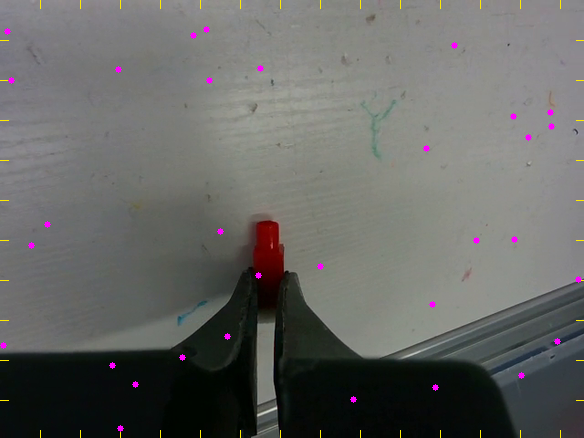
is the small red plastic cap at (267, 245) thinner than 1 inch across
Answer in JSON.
{"estimate": true}
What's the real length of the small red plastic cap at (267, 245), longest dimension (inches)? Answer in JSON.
{"estimate_in": 1.4}
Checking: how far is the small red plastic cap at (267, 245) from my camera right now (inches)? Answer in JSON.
{"estimate_in": 5.6}
